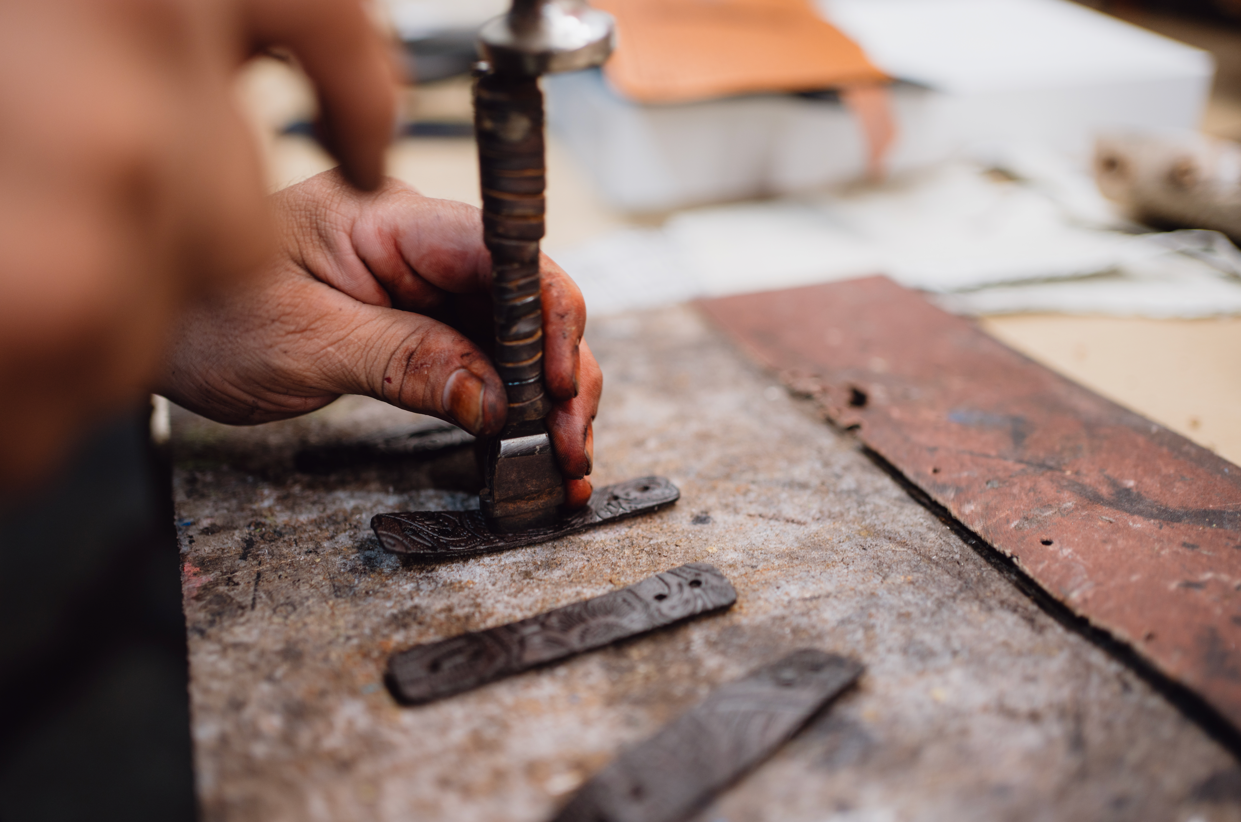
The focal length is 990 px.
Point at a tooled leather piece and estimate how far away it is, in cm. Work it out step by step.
Pixel: (556, 632)
Edges: (390, 684), (730, 582)
Apparent size = sqrt((730 - 390)**2 + (684 - 582)**2) = 355 px
Real size ~ 10.0 cm
Distance from the camera = focal length * real size / apparent size = 990 * 10.0 / 355 = 27.9 cm
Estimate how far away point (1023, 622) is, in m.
0.289
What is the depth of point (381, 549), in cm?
31.6
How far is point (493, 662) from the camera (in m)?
0.268
